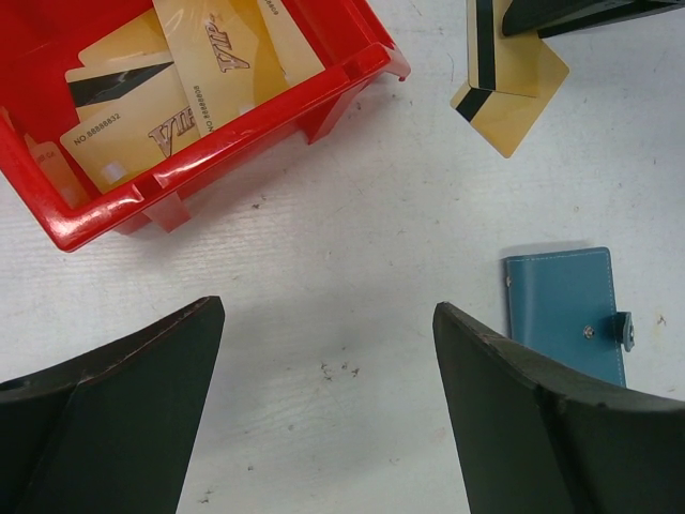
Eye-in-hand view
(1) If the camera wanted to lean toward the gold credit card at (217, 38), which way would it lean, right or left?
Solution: left
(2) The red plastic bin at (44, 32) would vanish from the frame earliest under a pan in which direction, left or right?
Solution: right
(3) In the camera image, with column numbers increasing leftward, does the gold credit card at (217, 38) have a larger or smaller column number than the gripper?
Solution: larger
